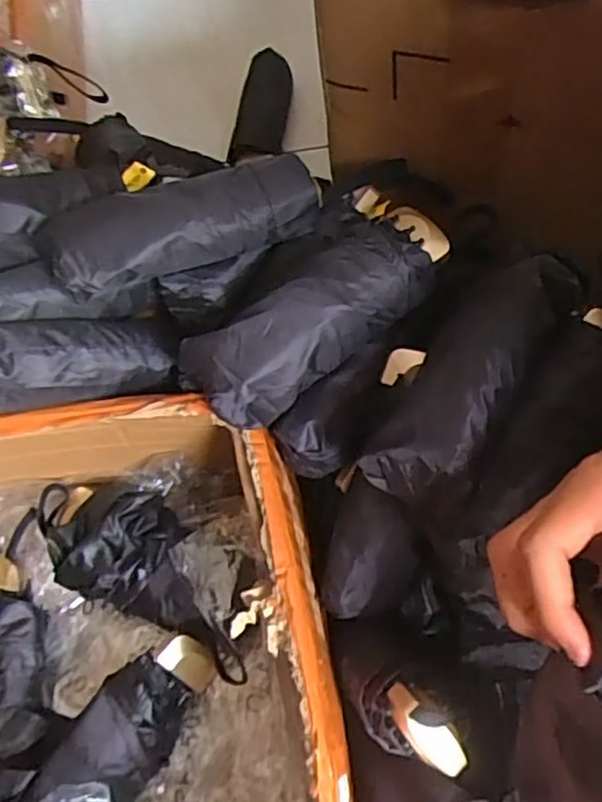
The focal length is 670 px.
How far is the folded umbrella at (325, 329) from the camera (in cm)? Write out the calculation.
Edge pixels: (205, 398), (427, 219)
Real size ≈ 17.1 cm
Size in pixels = √((427 − 205)² + (398 − 219)²) = 285 px
Distance from the camera = focal length × real size / size in pixels = 670 × 17.1 / 285 = 40.2 cm
